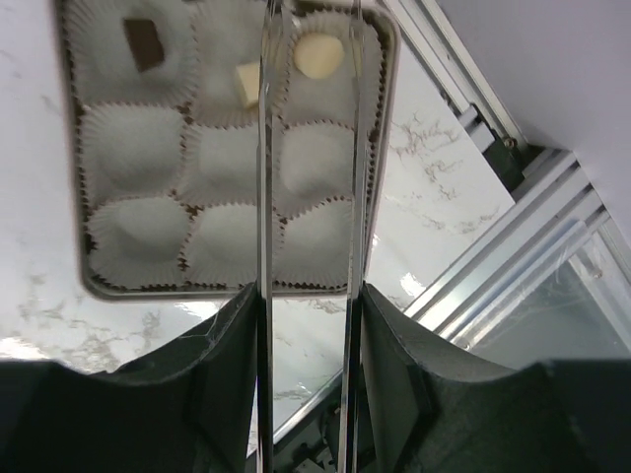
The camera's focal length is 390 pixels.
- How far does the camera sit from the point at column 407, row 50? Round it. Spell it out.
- twenty-eight centimetres
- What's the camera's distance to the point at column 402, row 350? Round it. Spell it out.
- eight centimetres
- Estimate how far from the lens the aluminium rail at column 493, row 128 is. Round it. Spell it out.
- thirty-four centimetres
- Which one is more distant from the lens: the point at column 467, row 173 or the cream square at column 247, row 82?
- the point at column 467, row 173
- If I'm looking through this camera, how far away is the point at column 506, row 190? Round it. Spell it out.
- thirty-three centimetres
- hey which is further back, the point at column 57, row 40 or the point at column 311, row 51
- the point at column 311, row 51
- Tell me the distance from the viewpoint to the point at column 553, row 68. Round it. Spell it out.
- twenty-seven centimetres
